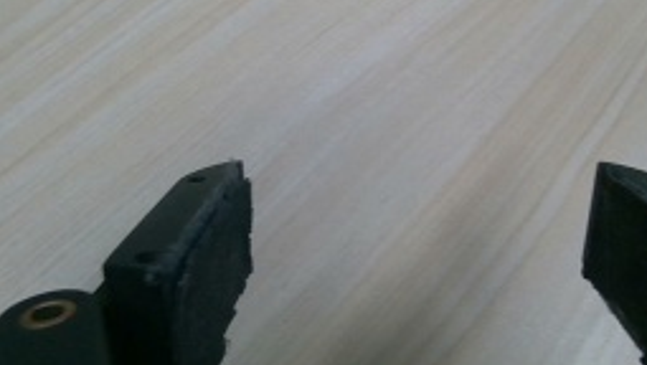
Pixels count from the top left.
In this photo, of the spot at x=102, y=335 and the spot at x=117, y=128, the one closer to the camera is the spot at x=102, y=335.
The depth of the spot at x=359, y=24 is 0.17 m.
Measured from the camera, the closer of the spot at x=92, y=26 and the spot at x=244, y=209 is the spot at x=244, y=209.
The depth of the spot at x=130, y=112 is 0.15 m.
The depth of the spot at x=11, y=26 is 0.16 m.
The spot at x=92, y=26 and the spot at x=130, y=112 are 0.03 m apart.
